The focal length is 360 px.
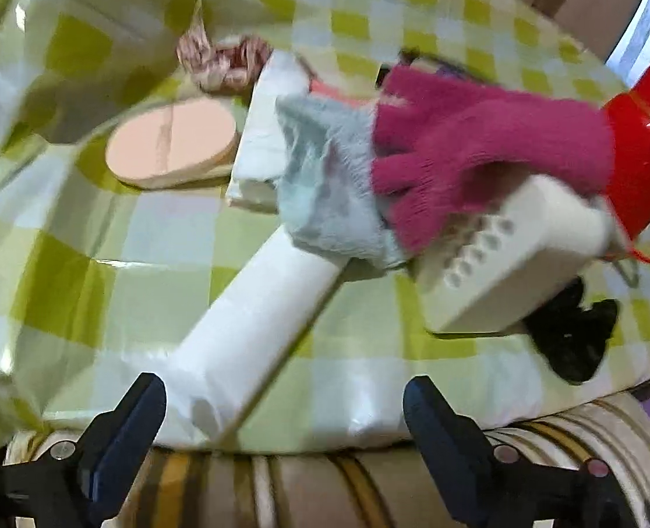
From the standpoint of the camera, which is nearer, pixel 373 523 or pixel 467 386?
pixel 373 523

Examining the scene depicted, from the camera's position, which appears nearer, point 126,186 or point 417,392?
point 417,392

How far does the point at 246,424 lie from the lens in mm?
157

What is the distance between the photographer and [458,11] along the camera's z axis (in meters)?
0.463

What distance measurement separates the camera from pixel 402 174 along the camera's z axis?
19.2 centimetres

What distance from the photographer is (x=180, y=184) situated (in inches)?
8.90

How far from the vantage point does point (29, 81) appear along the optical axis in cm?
14.9

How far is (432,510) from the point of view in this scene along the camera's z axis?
0.422 feet

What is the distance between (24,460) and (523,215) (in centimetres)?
27.5

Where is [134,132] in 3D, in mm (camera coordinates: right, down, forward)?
(-136, -99, 223)

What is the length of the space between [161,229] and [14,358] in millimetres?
117

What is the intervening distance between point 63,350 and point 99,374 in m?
0.023

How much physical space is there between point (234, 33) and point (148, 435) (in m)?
0.422

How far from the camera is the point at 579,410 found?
0.712ft

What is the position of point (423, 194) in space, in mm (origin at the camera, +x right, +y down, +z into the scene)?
(53, -37, 186)

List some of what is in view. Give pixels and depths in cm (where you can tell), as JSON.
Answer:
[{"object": "green-checked cloth", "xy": [69, 286], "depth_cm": 15.7}, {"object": "long white packet", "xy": [255, 321], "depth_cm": 16.0}, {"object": "white perforated box", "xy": [500, 262], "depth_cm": 15.2}, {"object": "pink patterned scrunchie", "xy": [220, 59], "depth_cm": 26.9}, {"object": "magenta knit glove", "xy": [476, 143]}, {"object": "fuzzy grey-blue cloth", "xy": [325, 181], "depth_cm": 17.3}]

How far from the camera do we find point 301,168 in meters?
0.190

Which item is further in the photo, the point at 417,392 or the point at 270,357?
the point at 270,357
